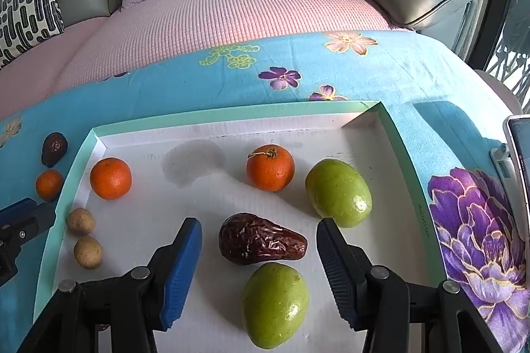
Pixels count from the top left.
> Sweeping your gaze up the frame from its lower edge, which would you notice first, the wrinkled dark fruit at [260, 239] or the green fruit at [275, 305]?
The green fruit
> Would swinging the camera right bring the tray at [384, 177] closer to the middle of the image?
Yes
> To get the tray at [384, 177] out of the picture by the longest sideways route, do I slide it left or right?
Left
> If the only one of the small orange at [270, 167] and the green fruit at [275, 305] left unmoved is the one nearest the lens, is the small orange at [270, 167] left unmoved?
No
